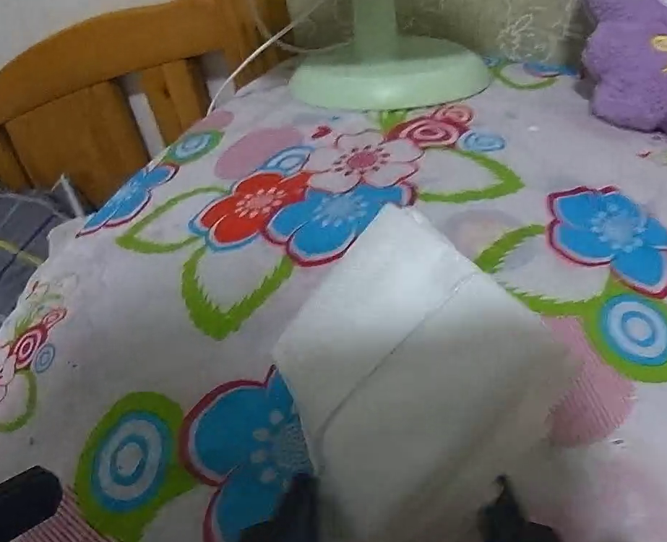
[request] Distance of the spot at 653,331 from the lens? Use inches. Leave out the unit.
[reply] 5.7
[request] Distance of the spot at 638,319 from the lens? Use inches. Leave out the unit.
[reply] 5.9
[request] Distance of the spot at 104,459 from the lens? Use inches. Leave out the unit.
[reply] 5.6
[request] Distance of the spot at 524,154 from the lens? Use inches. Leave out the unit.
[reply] 9.8
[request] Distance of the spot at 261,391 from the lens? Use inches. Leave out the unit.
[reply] 6.1
